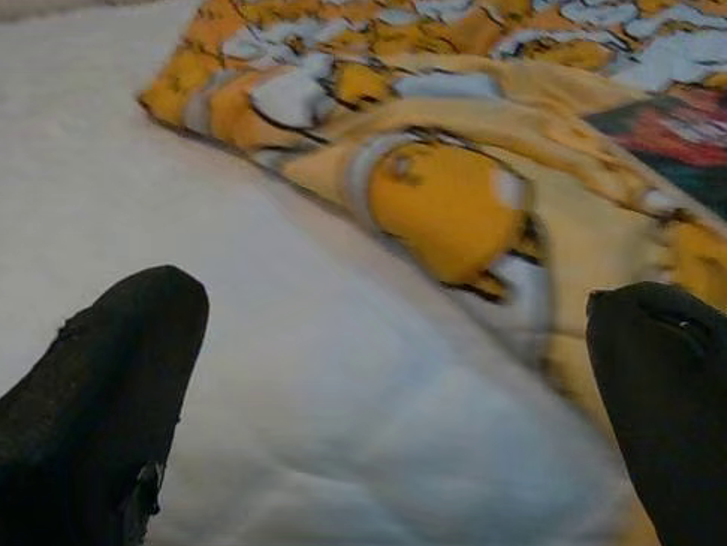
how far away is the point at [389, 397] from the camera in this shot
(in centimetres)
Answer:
Around 37.1 centimetres
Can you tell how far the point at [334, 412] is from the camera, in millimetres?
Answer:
Around 369 millimetres
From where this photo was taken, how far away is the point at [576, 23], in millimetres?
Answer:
Around 829 millimetres
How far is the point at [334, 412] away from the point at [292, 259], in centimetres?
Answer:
Around 13.9 centimetres
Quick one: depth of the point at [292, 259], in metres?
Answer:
Around 0.466 metres
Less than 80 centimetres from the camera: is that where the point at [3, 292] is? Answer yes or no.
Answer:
Yes
